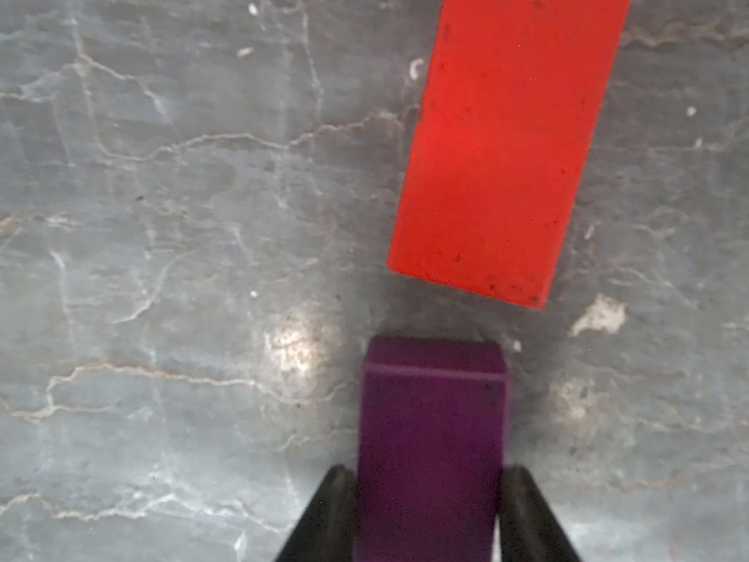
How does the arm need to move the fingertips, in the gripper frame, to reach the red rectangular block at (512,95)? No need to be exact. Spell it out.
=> right: one centimetre, up: seven centimetres, forward: two centimetres
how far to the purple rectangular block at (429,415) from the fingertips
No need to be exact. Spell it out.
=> two centimetres
